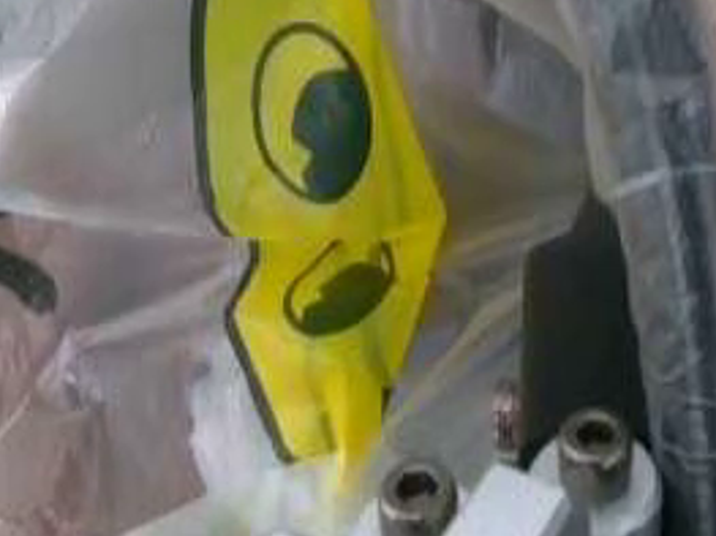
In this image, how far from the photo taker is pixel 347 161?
0.144 meters

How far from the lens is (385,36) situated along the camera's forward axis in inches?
5.46

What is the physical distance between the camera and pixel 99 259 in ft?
0.534

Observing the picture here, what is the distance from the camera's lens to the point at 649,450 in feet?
0.281

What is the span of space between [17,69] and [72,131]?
1.0 cm

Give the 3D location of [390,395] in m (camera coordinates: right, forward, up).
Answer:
(0.006, 0.143, -0.015)

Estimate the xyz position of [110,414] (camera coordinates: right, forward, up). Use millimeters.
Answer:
(-41, 166, -19)

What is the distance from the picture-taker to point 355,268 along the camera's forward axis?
0.479 feet

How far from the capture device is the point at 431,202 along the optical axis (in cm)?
14.4

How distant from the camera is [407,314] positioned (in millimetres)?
145

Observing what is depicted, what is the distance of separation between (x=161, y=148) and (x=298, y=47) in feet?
0.092

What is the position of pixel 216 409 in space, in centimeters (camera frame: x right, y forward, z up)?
(-2.2, 15.5, -1.7)

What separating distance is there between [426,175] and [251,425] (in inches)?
1.62

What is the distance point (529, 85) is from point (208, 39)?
0.164 ft

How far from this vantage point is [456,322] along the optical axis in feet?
0.479

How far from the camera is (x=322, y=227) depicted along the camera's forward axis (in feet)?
0.484
